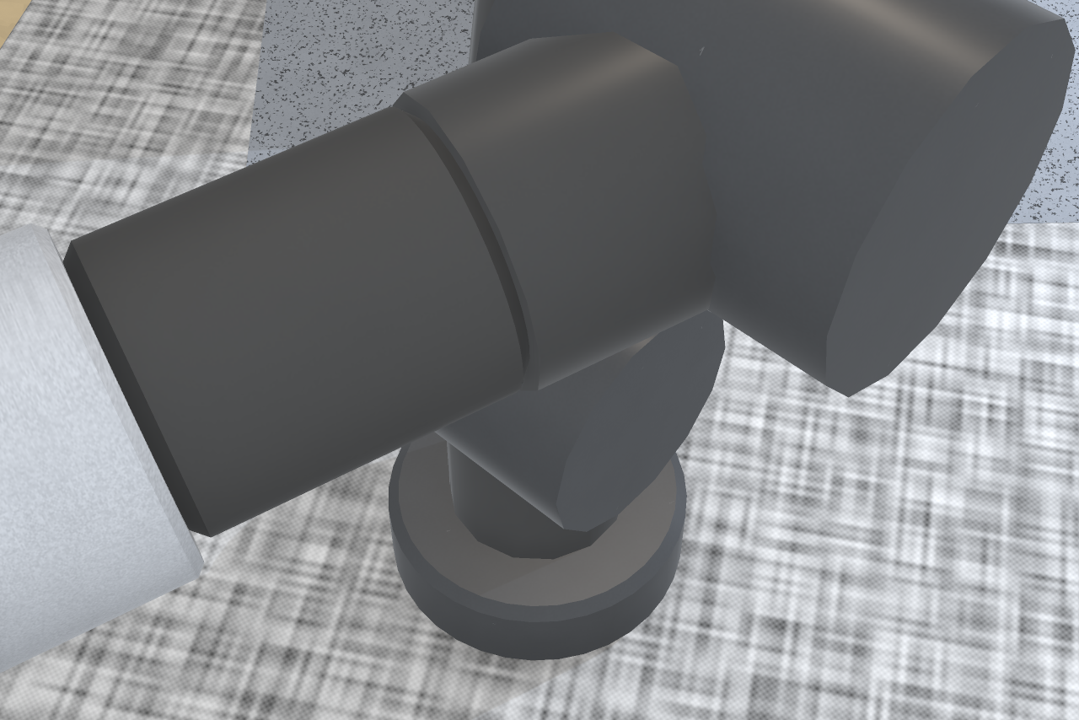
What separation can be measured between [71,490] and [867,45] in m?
0.157

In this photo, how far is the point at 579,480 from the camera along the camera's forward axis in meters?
0.493

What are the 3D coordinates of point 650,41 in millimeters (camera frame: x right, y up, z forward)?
(21, 59, 301)

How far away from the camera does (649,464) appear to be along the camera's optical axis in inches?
21.00

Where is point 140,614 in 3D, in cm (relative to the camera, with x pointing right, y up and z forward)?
(-14.7, -9.4, 59.4)

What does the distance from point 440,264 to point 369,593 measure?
334 mm

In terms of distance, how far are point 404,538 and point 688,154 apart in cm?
30.8

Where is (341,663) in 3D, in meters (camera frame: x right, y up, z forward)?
(-0.071, -0.109, 0.581)

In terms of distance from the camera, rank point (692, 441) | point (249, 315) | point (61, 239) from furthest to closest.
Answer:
point (61, 239) → point (692, 441) → point (249, 315)

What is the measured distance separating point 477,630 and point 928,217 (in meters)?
0.308

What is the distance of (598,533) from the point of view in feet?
1.876

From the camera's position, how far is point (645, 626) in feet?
1.940

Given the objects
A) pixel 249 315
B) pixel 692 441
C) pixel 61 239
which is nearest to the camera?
pixel 249 315

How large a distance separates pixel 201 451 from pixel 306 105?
0.513 m

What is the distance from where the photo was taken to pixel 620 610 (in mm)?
568

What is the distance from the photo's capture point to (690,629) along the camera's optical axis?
591 millimetres

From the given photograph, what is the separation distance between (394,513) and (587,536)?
71 mm

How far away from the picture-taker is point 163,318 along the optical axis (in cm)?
27.5

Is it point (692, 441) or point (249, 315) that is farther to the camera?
point (692, 441)

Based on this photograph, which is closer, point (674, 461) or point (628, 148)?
point (628, 148)

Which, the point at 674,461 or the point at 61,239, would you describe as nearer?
the point at 674,461

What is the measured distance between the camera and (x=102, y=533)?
27.0cm

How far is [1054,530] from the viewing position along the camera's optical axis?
0.618 m
